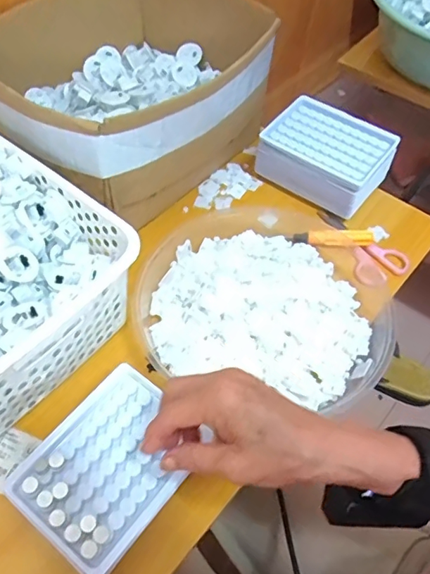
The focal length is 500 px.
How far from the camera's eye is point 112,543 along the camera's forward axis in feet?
1.11

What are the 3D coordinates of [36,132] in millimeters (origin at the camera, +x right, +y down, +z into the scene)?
(-162, -140, 455)

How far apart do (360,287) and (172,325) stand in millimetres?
199

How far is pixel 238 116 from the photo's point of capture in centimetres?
56.8

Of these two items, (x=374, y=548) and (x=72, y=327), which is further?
(x=374, y=548)

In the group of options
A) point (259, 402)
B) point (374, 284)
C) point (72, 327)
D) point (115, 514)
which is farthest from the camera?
point (374, 284)

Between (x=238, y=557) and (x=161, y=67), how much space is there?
22.09 inches

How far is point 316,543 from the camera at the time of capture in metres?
0.45

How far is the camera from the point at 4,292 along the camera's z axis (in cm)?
40.6

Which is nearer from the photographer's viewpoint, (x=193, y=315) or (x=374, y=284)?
(x=193, y=315)

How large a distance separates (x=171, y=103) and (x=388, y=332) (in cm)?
28.8

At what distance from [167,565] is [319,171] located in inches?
16.27

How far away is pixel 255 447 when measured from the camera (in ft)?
0.99

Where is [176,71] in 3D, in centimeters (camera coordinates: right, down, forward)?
(-4.7, -26.3, 62.0)

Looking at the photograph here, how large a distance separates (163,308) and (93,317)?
0.09m

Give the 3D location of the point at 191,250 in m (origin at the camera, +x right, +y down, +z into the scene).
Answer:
(-0.025, -0.038, 0.529)

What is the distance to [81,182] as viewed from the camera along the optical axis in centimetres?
47.6

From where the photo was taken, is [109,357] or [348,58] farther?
[348,58]

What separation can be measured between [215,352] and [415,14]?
56.3 cm

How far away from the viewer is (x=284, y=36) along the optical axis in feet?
4.29

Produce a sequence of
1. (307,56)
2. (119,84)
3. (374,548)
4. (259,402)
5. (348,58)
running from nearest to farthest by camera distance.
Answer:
(259,402), (374,548), (119,84), (348,58), (307,56)

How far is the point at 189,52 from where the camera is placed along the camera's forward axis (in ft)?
2.09

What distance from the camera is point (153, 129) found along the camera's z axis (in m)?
0.47
